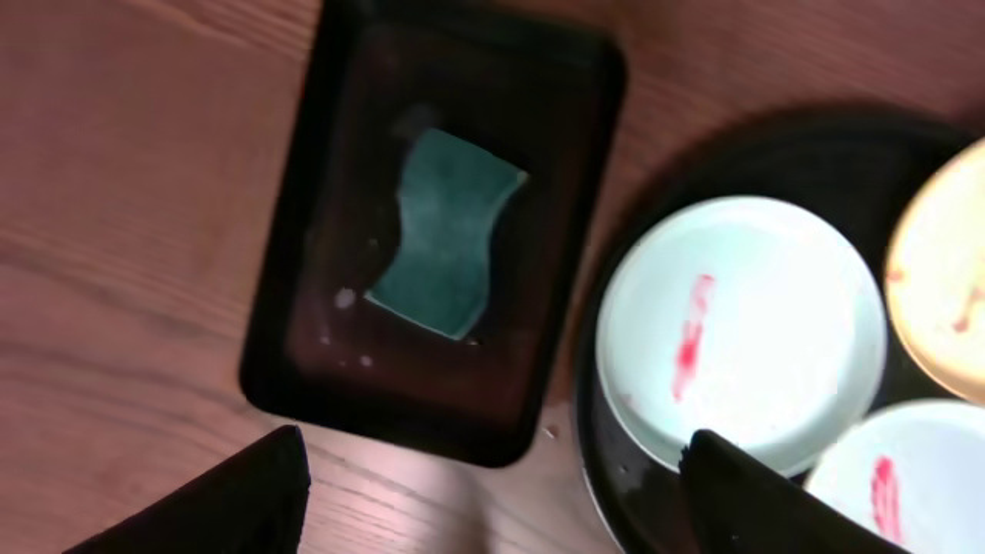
[request] Say whether the arm needs to shift left or right to align with the round tray seen at x=617, y=463. Format: JSON
[reply] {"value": "right"}
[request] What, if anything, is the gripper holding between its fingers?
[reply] The gripper is not holding anything.
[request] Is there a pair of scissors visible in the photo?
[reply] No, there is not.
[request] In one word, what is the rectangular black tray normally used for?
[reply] Holding
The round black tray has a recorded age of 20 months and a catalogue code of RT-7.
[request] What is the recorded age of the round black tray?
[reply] 20 months
